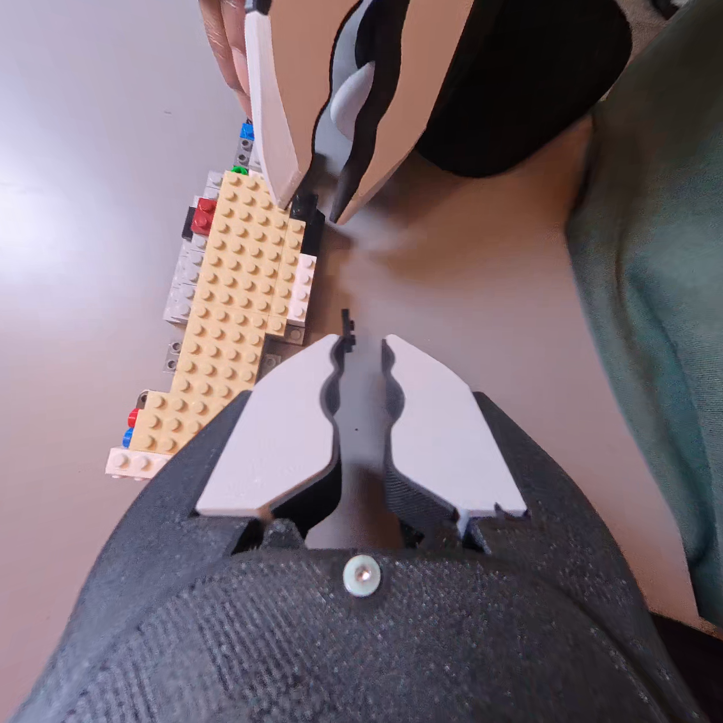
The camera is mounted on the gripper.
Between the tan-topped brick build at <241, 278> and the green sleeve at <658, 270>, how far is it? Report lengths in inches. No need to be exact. It comes to 8 inches.
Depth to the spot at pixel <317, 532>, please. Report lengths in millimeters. Looks like 150 millimeters.
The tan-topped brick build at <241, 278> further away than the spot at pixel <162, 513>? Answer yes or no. yes
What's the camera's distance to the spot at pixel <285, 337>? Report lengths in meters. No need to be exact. The spot at pixel <285, 337> sits about 0.16 meters away.
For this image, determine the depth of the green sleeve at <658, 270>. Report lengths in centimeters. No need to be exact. Depth: 16 centimeters.
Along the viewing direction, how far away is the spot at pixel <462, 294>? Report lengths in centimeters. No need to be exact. That's 18 centimeters.
